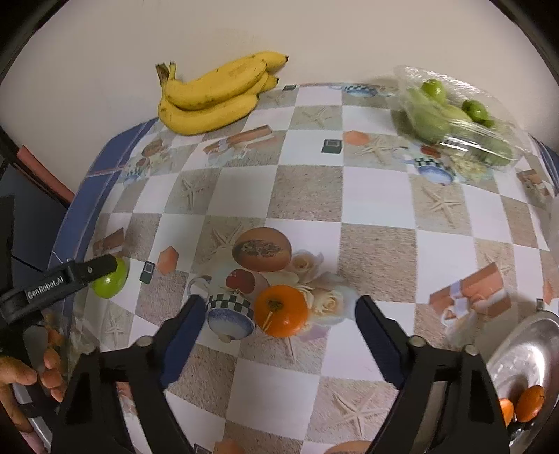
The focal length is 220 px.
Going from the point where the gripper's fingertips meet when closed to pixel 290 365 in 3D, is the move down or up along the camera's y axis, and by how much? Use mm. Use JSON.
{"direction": "down", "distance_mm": 58}

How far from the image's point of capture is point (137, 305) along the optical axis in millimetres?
193

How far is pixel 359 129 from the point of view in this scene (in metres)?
0.215

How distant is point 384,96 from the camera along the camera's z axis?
0.774ft

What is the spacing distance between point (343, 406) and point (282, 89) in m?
0.413

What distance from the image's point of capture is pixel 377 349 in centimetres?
7.5

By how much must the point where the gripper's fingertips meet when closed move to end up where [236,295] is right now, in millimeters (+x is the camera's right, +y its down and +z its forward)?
(-37, 10, 44)

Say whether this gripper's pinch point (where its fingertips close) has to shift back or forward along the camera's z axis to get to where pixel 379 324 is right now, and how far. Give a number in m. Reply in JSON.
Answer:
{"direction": "back", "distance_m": 0.052}

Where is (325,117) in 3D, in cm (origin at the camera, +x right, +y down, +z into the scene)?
(6.0, -15.7, 23.6)

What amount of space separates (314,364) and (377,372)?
0.049 meters

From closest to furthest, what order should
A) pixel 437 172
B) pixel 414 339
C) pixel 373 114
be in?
pixel 414 339, pixel 437 172, pixel 373 114

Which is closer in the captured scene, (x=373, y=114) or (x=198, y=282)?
(x=198, y=282)

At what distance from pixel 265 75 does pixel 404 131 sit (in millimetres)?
212

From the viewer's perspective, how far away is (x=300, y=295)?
0.139m

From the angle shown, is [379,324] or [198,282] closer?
[379,324]

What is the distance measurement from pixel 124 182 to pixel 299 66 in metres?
0.351

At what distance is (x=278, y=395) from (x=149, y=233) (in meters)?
0.223

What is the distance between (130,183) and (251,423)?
364 mm

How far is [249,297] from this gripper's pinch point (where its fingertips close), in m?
0.049

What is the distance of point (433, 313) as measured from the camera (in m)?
0.128

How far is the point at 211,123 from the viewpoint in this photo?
10.33 inches

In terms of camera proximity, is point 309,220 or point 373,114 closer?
point 309,220

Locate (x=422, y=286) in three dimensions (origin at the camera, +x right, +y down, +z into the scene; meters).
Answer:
(0.114, 0.037, 0.139)

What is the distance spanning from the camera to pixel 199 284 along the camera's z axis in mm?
185

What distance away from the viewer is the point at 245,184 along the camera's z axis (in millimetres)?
216

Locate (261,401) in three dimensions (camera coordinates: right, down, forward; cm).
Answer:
(-1.3, 12.7, 13.4)

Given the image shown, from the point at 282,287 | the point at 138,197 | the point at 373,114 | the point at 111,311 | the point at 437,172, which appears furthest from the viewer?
the point at 138,197
